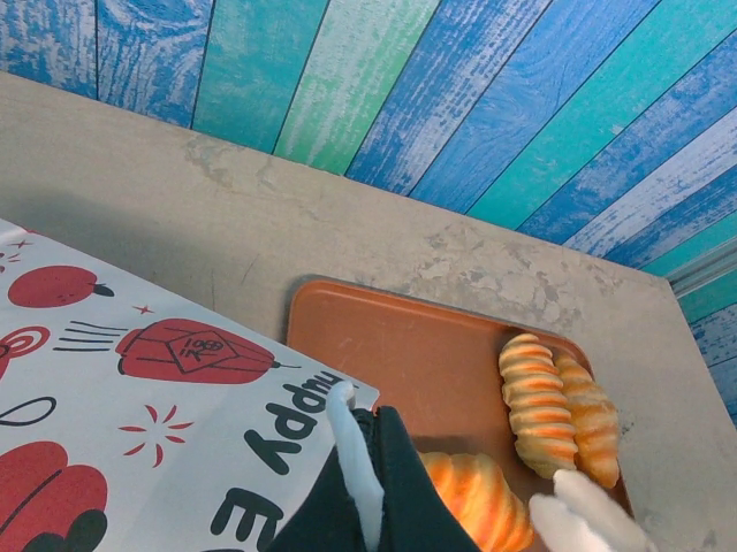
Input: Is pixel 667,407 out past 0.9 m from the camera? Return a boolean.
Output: False
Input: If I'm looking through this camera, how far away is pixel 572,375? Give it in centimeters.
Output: 49.6 cm.
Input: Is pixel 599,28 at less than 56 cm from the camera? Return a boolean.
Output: True
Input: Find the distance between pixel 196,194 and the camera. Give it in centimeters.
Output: 44.5 cm.
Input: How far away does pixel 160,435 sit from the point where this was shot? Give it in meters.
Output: 0.145 m.
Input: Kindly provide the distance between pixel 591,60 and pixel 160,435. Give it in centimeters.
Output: 52.2 cm.
